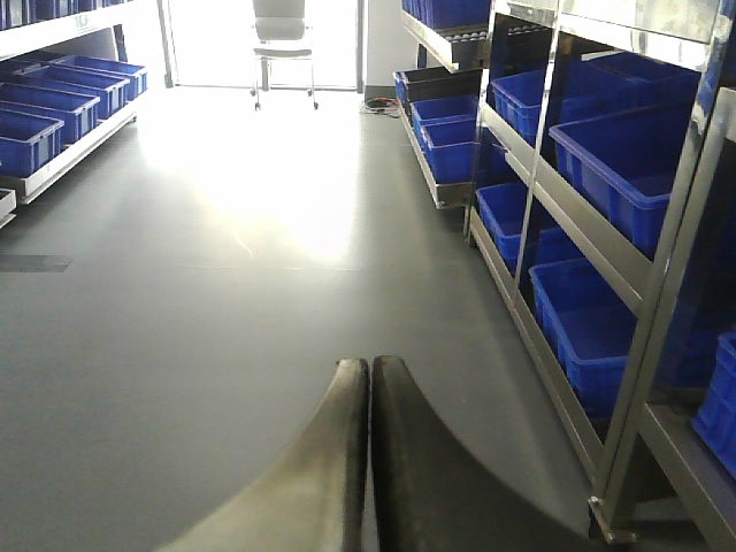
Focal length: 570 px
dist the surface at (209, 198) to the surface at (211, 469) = 1.86 meters
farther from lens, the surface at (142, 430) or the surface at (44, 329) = the surface at (44, 329)
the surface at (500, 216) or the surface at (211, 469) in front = the surface at (211, 469)
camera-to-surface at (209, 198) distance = 2.96 meters
